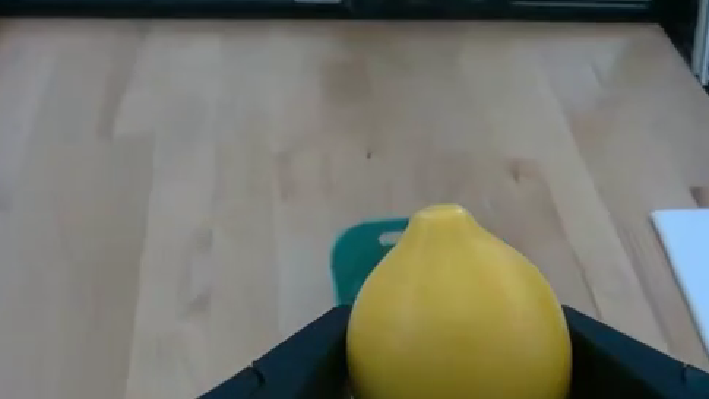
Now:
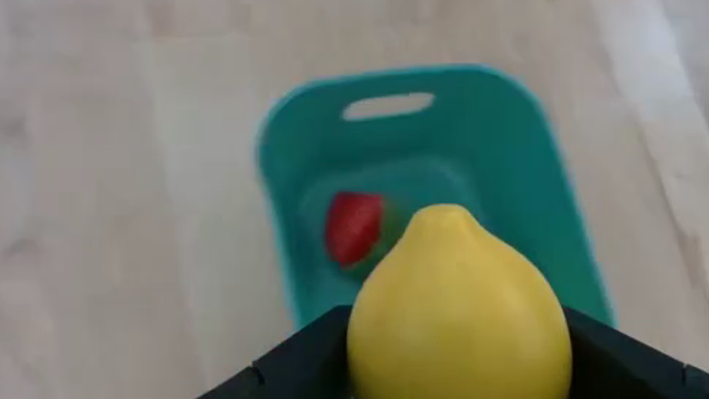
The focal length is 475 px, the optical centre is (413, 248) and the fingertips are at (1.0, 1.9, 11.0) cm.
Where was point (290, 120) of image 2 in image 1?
[349, 242]
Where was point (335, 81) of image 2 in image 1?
[375, 221]
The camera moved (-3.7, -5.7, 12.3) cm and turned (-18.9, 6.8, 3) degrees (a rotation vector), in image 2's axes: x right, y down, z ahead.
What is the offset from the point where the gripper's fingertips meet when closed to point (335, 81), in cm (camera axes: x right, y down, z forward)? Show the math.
In image 1: (375, 221)
Lens distortion: small, but the point shifts too little to triangulate reliably
Estimated depth ~ 15.7 cm
Right of the camera = (x - centre x) * depth / focal length = (335 - 413) * 15.7 / 475 = -2.6 cm
Down from the camera = (y - centre y) * depth / focal length = (81 - 248) * 15.7 / 475 = -5.5 cm
From the fingertips = (right, down, depth) - fingertips = (-2.6, -5.5, 15.7) - (1.0, 1.9, 11.0) = (-3.6, -7.4, 4.7) cm
Is that point where the fingertips would close? no
